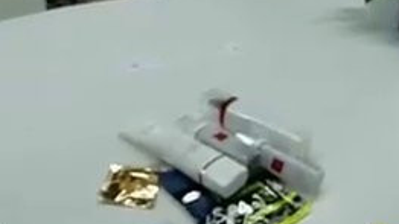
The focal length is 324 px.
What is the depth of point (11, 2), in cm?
205.1
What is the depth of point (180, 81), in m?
0.57
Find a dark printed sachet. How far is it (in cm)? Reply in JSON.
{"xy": [255, 218], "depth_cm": 30.6}
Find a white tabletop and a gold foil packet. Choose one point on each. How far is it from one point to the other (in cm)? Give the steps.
White tabletop: at (54, 74), depth ≈ 60.7 cm
Gold foil packet: at (128, 186), depth ≈ 35.4 cm
Offset across the image ≈ 23.9 cm
Depth offset = 60.7 - 35.4 = 25.3 cm
Distance = √(offset across the image² + depth offset²) = √(23.9² + 25.3²) = 34.8 cm
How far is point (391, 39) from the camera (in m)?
0.81
